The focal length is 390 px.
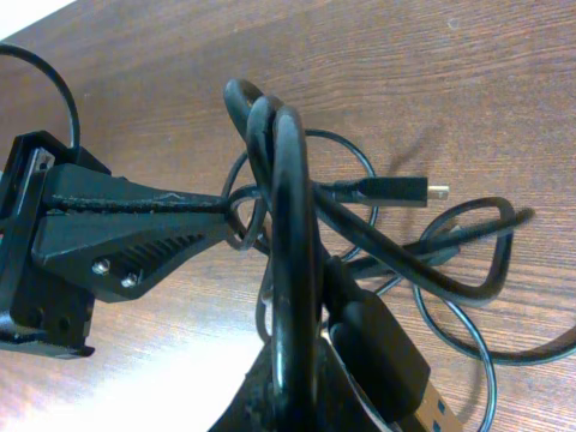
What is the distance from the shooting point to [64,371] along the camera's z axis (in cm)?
58.2

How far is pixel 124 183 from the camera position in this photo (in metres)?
0.171

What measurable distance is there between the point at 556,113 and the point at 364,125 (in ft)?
0.474

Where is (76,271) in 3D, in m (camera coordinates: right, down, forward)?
(-0.089, 0.023, 0.166)

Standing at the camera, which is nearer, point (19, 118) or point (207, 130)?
point (207, 130)

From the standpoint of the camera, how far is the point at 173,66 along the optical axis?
1.635 feet

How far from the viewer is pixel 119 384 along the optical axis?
19.98 inches

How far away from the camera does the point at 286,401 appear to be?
0.062 meters

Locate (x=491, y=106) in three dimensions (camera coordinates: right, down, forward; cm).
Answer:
(15.4, -8.3, 28.7)

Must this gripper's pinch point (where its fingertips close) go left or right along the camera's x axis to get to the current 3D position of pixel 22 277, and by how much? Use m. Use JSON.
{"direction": "left", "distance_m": 0.105}

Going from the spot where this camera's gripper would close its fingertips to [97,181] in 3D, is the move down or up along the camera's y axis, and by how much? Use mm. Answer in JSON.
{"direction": "up", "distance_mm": 49}

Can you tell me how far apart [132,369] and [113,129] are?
0.327 metres

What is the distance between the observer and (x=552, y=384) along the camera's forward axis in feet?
0.828

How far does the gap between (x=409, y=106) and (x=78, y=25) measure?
1.925ft

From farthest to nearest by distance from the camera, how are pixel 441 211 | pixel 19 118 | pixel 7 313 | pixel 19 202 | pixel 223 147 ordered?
1. pixel 19 118
2. pixel 223 147
3. pixel 441 211
4. pixel 19 202
5. pixel 7 313

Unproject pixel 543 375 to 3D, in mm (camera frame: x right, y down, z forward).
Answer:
(173, 108, 256)

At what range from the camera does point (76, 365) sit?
565 millimetres

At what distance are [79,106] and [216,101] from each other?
299 mm

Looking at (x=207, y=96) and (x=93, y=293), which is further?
(x=207, y=96)

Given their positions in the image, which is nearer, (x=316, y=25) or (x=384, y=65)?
(x=384, y=65)

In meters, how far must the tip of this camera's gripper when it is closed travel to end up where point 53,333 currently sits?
0.127

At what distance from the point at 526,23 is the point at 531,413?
0.278 meters

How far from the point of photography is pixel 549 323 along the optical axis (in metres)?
0.256

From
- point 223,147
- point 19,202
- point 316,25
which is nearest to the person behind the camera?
point 19,202

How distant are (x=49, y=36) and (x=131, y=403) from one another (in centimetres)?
62.7

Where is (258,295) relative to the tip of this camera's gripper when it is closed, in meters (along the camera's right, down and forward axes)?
(-0.031, 0.044, 0.289)

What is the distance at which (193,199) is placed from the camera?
0.169 metres
